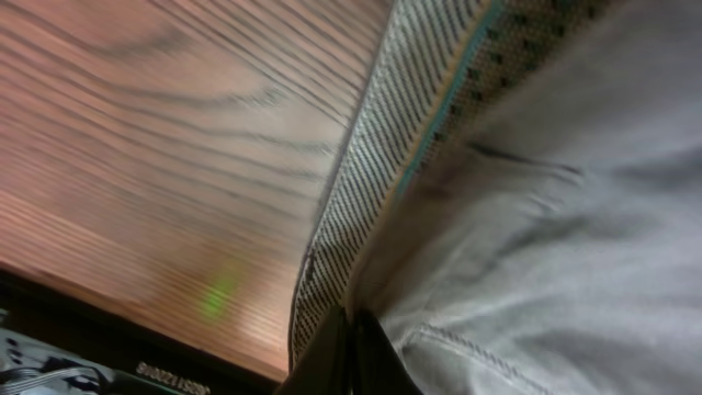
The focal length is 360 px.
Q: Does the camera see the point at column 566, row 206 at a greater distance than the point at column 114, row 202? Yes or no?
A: no
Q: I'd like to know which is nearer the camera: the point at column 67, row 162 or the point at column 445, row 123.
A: point at column 445, row 123
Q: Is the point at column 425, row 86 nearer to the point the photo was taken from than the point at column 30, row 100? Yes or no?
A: yes
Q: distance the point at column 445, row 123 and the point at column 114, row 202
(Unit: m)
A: 0.142
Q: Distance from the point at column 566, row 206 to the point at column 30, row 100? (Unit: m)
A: 0.194
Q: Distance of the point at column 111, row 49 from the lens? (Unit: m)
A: 0.108
